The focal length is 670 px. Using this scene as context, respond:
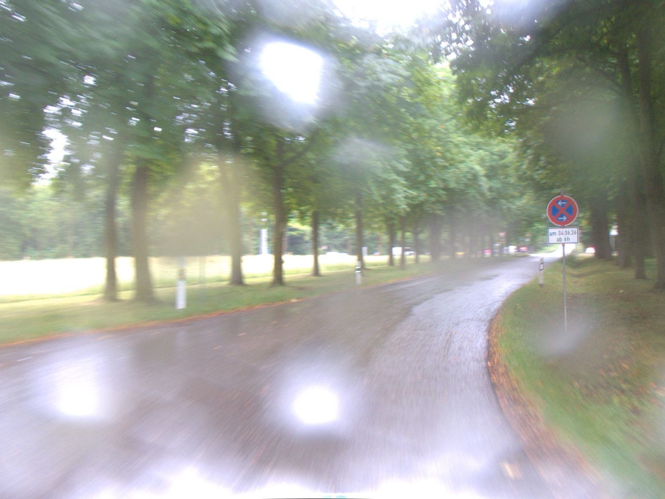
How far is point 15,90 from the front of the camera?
15.3 m

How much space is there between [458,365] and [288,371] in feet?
7.54

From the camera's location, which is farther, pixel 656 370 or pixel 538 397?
pixel 656 370

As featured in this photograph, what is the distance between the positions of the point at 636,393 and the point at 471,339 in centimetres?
305

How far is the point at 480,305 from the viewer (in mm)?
16916

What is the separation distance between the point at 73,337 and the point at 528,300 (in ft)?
40.0

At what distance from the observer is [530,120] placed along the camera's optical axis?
2616 centimetres

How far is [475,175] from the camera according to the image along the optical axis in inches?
1971

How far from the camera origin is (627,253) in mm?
39138

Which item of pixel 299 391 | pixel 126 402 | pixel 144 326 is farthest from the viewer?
pixel 144 326

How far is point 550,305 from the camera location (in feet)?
62.8

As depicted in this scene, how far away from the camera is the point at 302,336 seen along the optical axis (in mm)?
10791

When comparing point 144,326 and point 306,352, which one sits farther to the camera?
point 144,326

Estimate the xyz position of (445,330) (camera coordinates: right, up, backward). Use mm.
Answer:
(2037, -1384, -12152)

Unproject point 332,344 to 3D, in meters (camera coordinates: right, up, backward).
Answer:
(0.00, -1.38, -10.33)

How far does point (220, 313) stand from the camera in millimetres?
15082

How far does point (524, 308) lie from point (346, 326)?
566 cm

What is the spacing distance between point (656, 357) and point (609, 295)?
12622 mm

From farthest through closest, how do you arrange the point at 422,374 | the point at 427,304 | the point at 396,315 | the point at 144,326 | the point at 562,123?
the point at 562,123 > the point at 427,304 > the point at 396,315 > the point at 144,326 > the point at 422,374

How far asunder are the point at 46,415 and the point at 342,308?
407 inches

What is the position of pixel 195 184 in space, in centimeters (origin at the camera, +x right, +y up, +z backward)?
(-746, 334, -3630)

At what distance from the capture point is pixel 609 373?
32.3 ft

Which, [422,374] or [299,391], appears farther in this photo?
[422,374]
